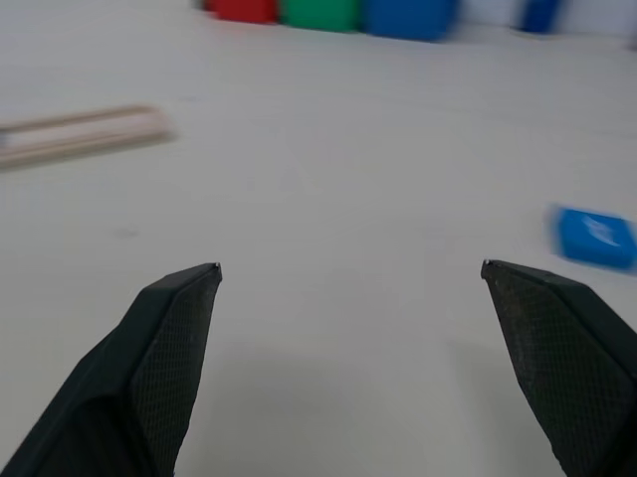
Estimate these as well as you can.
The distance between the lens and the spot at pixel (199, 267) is 10 centimetres.
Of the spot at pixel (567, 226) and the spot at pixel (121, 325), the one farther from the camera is the spot at pixel (567, 226).
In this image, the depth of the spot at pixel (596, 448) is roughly 6 centimetres.
